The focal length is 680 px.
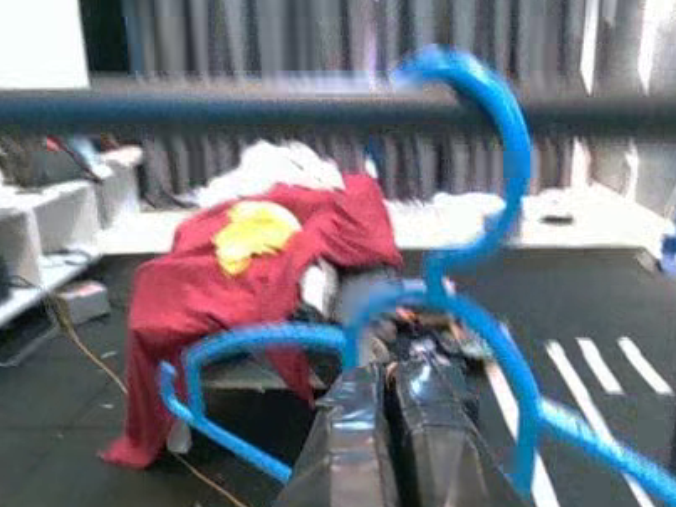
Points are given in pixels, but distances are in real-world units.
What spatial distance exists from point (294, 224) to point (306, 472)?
1.433 meters

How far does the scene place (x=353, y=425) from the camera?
8.1 cm

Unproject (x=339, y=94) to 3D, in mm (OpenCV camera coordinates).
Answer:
(0, -44, 196)

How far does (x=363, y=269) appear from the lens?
1.431m

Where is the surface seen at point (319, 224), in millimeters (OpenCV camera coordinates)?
(-41, -61, 1479)

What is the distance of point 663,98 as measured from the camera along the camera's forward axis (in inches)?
7.75

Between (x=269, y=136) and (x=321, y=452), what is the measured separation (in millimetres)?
140

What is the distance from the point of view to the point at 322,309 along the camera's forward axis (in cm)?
118.5

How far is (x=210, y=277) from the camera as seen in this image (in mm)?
1355

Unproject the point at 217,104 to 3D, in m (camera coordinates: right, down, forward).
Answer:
(-0.035, -0.042, 0.197)

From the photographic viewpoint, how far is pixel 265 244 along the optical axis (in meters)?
1.442

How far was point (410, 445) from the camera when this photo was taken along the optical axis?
78 millimetres

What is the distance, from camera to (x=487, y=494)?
0.072m

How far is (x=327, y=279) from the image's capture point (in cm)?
129.3
